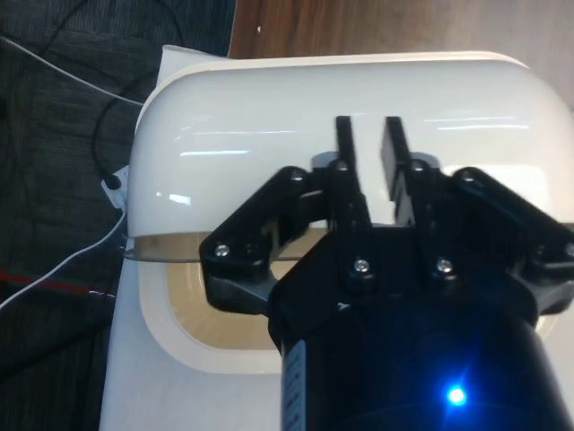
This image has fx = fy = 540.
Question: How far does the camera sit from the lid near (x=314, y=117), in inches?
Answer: 14.3 in

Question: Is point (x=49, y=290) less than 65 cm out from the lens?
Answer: no

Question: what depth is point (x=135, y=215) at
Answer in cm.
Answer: 35.5 cm

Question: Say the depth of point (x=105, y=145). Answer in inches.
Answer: 57.5 in

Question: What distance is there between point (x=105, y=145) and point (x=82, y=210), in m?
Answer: 0.186 m

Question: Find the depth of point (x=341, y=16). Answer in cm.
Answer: 60.2 cm

